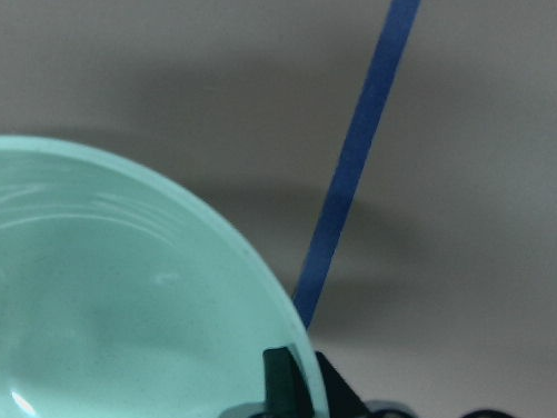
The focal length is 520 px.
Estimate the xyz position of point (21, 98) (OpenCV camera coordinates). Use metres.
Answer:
(-0.088, -0.038, 0.175)

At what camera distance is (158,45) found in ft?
0.565

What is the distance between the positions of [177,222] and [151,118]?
3.7cm

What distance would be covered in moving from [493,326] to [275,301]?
92 millimetres

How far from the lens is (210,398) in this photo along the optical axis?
0.603 ft

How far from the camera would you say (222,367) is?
18.3 centimetres

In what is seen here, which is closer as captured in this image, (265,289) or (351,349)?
(265,289)

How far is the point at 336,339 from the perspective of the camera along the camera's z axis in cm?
20.0

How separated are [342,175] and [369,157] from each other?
0.037 feet

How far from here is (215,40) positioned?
17.3 centimetres

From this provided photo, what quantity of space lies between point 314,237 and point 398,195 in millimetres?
34

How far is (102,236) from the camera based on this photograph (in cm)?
17.8

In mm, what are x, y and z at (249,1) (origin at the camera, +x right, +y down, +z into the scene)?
(-10, -69, 171)

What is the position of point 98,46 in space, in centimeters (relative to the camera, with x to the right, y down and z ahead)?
(-6.0, -5.5, 17.1)

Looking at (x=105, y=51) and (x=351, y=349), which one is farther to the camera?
(x=351, y=349)

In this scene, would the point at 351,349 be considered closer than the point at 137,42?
No

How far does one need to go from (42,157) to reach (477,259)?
0.155m

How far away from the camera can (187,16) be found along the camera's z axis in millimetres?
170

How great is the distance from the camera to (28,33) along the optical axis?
169 millimetres

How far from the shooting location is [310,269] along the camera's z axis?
194 millimetres
